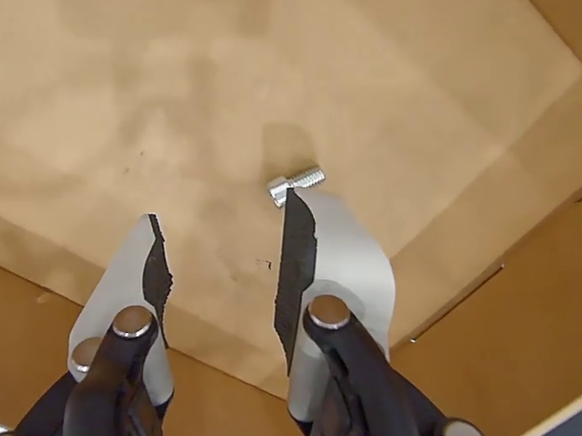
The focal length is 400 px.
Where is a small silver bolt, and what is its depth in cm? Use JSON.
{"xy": [314, 176], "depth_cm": 15.1}
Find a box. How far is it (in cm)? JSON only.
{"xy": [533, 28], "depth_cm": 12.9}
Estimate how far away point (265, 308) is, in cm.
18.7
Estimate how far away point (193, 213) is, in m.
0.16
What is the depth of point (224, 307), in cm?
18.6
